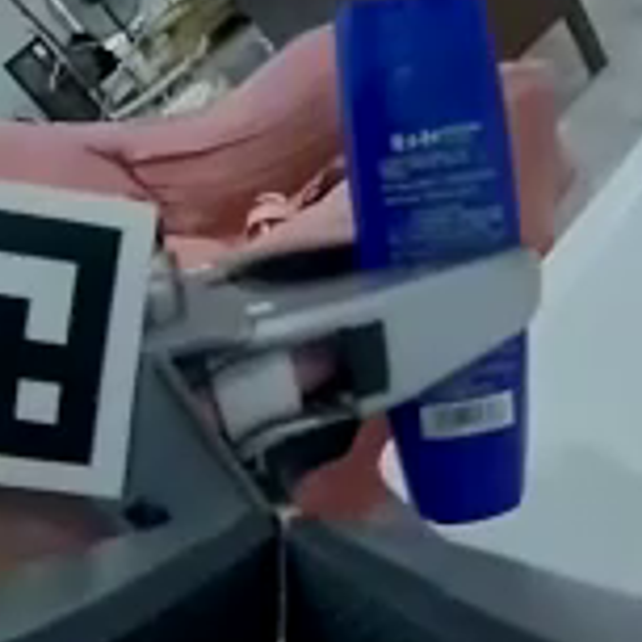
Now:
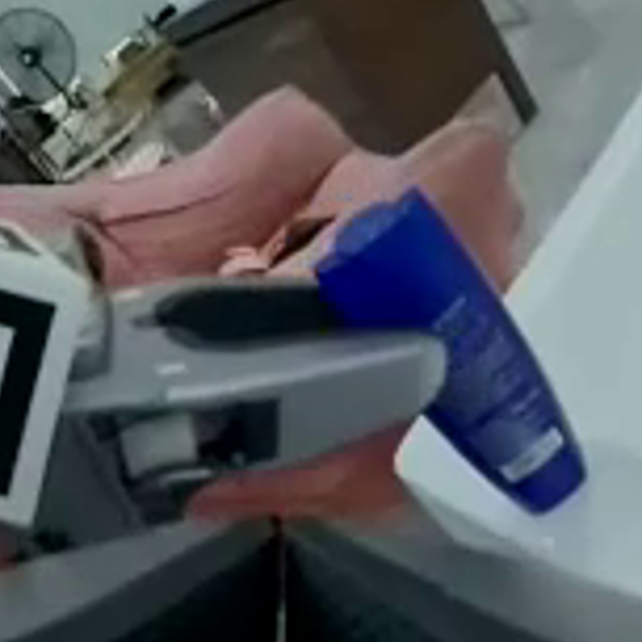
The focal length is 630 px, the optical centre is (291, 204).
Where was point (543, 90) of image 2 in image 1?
[613, 39]
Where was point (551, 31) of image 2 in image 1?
out of view
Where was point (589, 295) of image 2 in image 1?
[628, 283]
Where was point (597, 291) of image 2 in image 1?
[639, 279]
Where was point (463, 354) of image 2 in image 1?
moved
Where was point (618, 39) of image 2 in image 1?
out of view
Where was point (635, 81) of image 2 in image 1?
out of view
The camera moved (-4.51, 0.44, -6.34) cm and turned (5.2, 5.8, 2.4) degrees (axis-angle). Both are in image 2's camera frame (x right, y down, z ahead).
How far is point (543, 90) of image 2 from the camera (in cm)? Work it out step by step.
Match in image 1: (613, 39)
Lens distortion: too large to triangulate
Depth by eye ≈ 188.1 cm
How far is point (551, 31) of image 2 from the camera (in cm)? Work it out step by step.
Match in image 1: out of view, so can't triangulate
Depth by eye ≈ 217.9 cm
